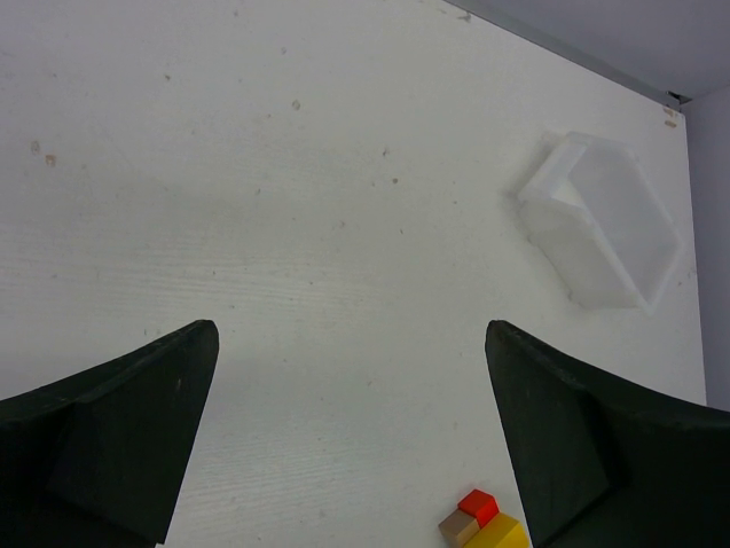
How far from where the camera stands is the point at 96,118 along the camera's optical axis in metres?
0.30

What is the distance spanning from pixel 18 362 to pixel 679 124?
0.84 m

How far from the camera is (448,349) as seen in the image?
1.369ft

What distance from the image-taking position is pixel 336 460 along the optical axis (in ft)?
1.16

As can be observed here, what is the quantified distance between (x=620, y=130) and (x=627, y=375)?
32.4cm

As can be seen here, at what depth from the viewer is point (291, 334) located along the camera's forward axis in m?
0.35

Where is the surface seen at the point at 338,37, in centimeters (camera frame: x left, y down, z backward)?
(2.3, -21.1, -39.8)

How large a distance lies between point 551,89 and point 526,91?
0.151ft

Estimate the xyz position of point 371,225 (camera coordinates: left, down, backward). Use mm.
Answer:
(-6, -43, -393)

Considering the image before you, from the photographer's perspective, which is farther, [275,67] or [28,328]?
[275,67]

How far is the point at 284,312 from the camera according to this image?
1.137 feet

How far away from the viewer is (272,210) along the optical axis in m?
0.35

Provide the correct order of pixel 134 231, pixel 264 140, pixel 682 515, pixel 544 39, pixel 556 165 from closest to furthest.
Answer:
1. pixel 682 515
2. pixel 134 231
3. pixel 264 140
4. pixel 556 165
5. pixel 544 39

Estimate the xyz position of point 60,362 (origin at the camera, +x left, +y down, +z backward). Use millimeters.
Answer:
(188, 55, -276)

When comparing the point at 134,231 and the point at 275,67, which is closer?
the point at 134,231

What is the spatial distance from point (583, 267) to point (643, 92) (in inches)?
14.59

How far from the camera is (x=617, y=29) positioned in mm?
550

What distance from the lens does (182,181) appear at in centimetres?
32.2

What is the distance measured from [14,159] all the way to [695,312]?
793 millimetres

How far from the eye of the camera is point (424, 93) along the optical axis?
0.44m

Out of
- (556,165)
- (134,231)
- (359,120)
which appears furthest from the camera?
(556,165)

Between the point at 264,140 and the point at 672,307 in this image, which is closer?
the point at 264,140

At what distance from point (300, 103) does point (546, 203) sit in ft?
0.82
